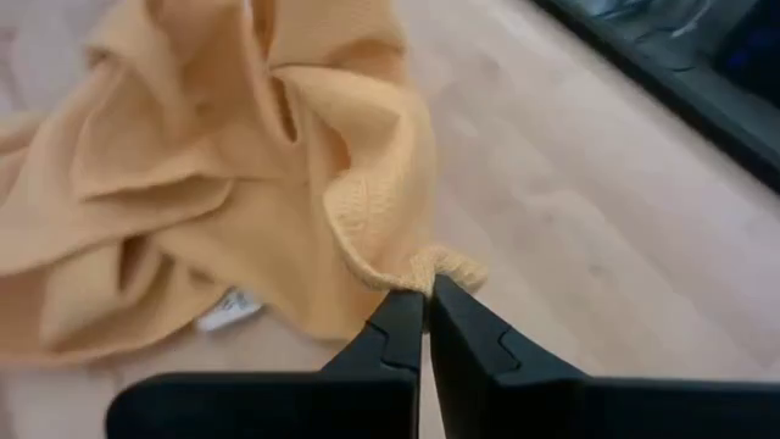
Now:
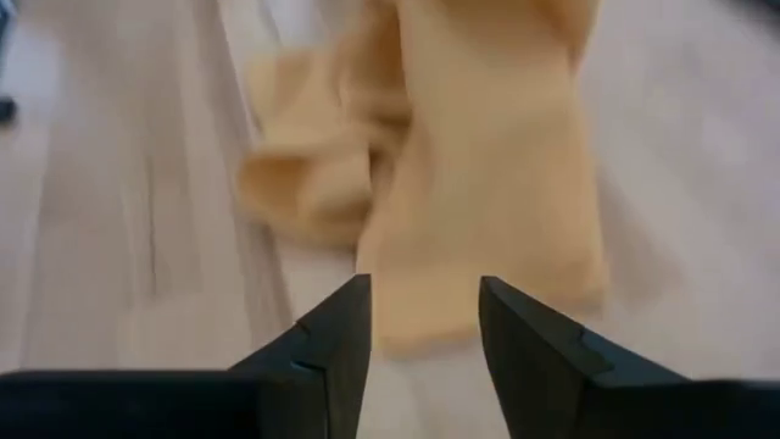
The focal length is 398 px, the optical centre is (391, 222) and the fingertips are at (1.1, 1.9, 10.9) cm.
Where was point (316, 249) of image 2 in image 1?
[64, 373]
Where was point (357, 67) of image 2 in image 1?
[90, 153]
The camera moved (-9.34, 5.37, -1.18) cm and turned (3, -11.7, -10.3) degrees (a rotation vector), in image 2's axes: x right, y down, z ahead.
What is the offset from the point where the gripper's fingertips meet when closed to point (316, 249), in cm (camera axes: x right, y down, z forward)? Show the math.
Same point in image 1: (64, 373)
Lens distortion: small
Without the rotation = (64, 373) rotated by (-3, 11.7, 10.3) degrees = (158, 328)
Parallax in x = 158 - 316 = -158 px
Pixels from centre = 158 - 391 = -233 px
Depth = (focal length * move right - pixels from centre * move ahead) / parallax = (398 * (-9.34) - (-233) * (-1.18)) / (-158) = (-3717.32 - 274.94) / (-158) = -3992.26 / (-158) = 25.3 cm
Right of the camera = (x - centre x) * depth / focal length = (316 - 391) * 25.3 / 398 = -4.8 cm
Down from the camera = (y - centre y) * depth / focal length = (249 - 222) * 25.3 / 398 = 1.7 cm
From the fingertips = (right, down, depth) - fingertips = (-4.8, 1.7, 25.3) - (1.1, 1.9, 10.9) = (-5.9, -0.2, 14.4) cm
Would the fingertips close on that exact spot? no
